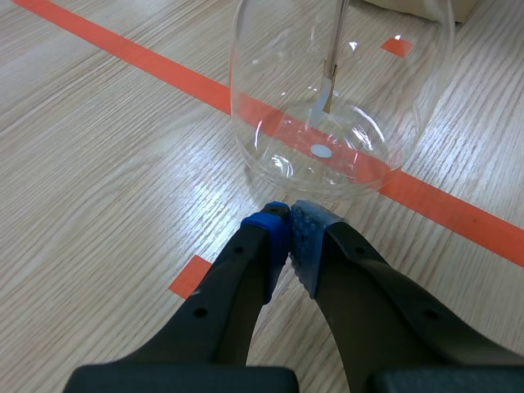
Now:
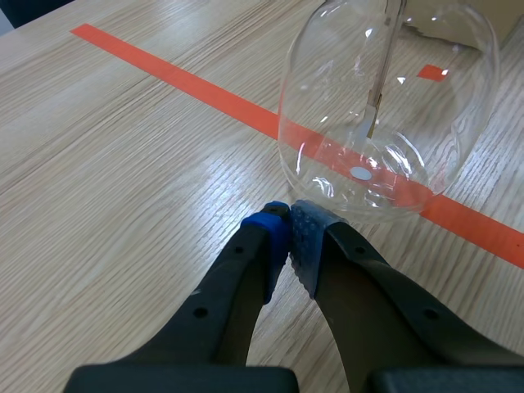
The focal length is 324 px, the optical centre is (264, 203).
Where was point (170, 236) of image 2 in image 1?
[120, 220]
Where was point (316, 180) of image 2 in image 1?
[275, 158]
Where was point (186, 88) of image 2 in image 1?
[140, 64]
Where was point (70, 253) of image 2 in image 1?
[8, 242]
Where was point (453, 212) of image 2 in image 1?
[412, 189]
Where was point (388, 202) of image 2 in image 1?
[348, 180]
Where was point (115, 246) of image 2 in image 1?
[60, 233]
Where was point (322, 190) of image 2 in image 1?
[281, 169]
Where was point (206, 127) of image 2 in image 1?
[161, 105]
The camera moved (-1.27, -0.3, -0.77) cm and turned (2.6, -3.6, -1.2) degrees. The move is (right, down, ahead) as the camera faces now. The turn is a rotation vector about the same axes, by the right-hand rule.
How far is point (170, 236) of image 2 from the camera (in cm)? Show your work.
Same point in image 1: (120, 220)
Lens distortion: small
Corrected for the turn = (120, 220) rotated by (-2.6, 3.6, 1.2) degrees = (143, 231)
Parallax in x = 143 - 170 = -27 px
Pixels from centre = 143 - 264 = -121 px
Depth = (focal length * move right - pixels from centre * move ahead) / parallax = (324 * (-1.27) - (-121) * (-0.77)) / (-27) = (-411.48 - 93.17) / (-27) = -504.65 / (-27) = 18.7 cm
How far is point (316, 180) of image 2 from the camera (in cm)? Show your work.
Same point in image 1: (275, 158)
Lens distortion: small
Corrected for the turn = (275, 158) rotated by (-2.6, 3.6, 1.2) degrees = (296, 173)
Parallax in x = 296 - 316 = -20 px
Pixels from centre = 296 - 264 = 32 px
Depth = (focal length * move right - pixels from centre * move ahead) / parallax = (324 * (-1.27) - 32 * (-0.77)) / (-20) = (-411.48 - (-24.64)) / (-20) = -386.84 / (-20) = 19.3 cm
